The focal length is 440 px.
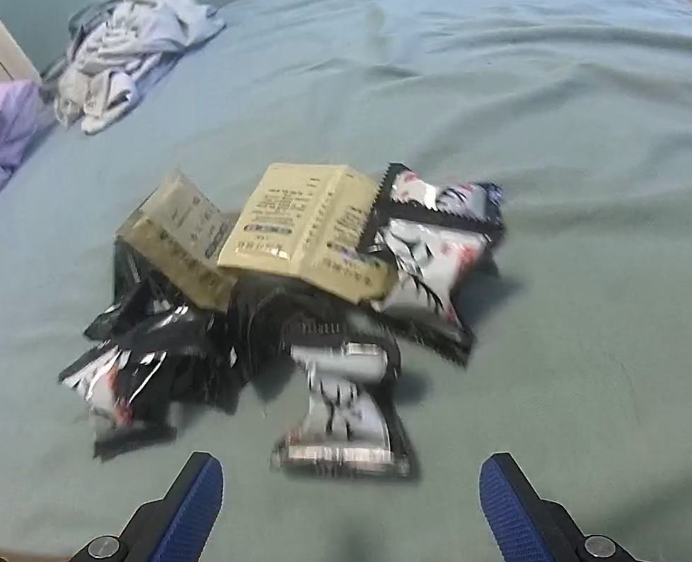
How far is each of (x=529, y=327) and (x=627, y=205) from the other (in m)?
0.101

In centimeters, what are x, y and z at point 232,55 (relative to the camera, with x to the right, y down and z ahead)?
(-14.0, -29.0, 49.7)

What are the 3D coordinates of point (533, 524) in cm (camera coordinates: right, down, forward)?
(3.9, 4.8, 7.4)

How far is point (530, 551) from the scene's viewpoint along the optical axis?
71 millimetres

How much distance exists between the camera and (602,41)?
12.45 inches

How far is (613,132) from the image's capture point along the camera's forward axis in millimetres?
243

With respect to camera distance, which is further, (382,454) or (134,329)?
(134,329)

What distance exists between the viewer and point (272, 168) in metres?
0.253

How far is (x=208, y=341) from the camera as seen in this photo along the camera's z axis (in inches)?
7.96

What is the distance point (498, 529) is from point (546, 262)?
143 millimetres

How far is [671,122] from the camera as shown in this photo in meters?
0.237

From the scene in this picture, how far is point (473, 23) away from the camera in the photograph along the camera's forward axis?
15.05 inches

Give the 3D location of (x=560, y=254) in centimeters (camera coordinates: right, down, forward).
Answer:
(10.5, -1.6, 20.1)

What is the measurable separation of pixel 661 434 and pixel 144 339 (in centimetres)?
23.7

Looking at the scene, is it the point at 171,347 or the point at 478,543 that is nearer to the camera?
the point at 478,543

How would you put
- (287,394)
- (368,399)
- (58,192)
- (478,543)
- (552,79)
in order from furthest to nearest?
(58,192)
(552,79)
(287,394)
(368,399)
(478,543)

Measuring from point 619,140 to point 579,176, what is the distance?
0.173 ft

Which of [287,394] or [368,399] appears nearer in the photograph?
[368,399]

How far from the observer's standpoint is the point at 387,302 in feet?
0.611

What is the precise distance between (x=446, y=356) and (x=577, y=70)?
27.3 cm

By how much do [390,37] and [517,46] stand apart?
0.128m

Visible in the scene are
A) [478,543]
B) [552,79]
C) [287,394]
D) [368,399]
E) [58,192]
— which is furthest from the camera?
[58,192]

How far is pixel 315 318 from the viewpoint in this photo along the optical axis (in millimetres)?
201
